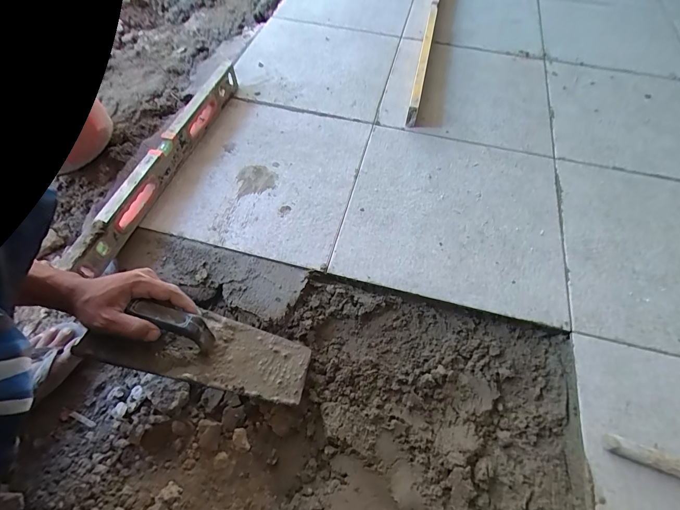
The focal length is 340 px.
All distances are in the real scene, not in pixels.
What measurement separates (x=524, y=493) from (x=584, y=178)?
0.622 meters

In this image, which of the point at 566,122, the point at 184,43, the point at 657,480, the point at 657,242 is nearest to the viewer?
the point at 657,480

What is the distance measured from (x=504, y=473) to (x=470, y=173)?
53.9cm

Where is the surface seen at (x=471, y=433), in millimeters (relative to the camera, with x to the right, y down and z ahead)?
(188, 255, 491)

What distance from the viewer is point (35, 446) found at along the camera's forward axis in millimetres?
494

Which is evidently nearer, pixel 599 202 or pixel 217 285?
pixel 217 285

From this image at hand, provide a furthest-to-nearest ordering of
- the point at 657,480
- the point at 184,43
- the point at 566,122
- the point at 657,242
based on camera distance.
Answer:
1. the point at 184,43
2. the point at 566,122
3. the point at 657,242
4. the point at 657,480

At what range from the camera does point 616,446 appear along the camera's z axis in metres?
0.442

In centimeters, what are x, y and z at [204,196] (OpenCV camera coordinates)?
(-26.5, -11.5, 67.5)

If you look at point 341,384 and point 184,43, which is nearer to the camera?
point 341,384

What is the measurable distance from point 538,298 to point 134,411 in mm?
659

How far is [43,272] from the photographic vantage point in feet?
1.382

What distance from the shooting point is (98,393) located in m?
0.539

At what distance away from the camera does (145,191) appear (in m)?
0.635

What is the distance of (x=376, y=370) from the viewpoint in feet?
1.758

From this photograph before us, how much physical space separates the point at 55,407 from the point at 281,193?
498 mm

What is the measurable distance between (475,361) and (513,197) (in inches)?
13.75

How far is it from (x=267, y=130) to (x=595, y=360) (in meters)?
0.757

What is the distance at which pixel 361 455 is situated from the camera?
469 millimetres

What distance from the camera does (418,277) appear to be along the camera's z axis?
1.933 ft

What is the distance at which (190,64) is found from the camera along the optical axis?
0.954 metres

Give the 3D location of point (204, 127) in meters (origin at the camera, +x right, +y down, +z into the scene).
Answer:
(-0.304, -0.285, 0.771)

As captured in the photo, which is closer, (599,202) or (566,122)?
(599,202)
